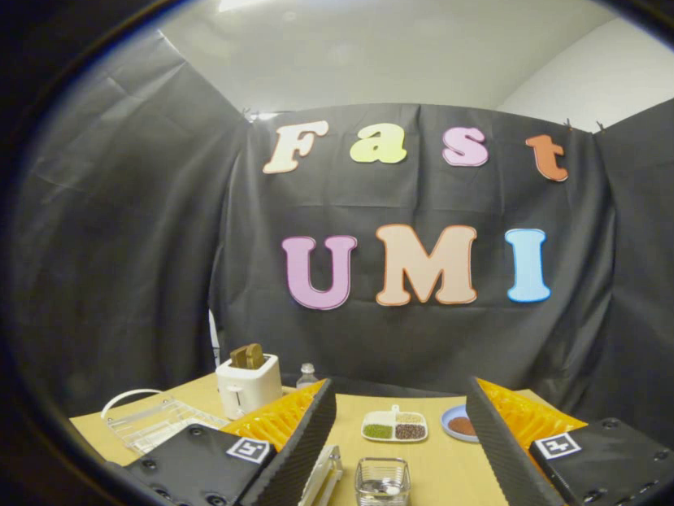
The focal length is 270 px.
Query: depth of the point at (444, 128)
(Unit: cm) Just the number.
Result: 96.2
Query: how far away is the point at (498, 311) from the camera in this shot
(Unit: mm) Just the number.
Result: 722
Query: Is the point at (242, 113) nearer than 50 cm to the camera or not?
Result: Nope
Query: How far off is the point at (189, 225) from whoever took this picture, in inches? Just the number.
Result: 38.2
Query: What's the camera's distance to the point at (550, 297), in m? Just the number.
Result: 0.667
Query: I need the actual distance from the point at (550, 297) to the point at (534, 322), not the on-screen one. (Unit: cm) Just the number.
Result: 12.0
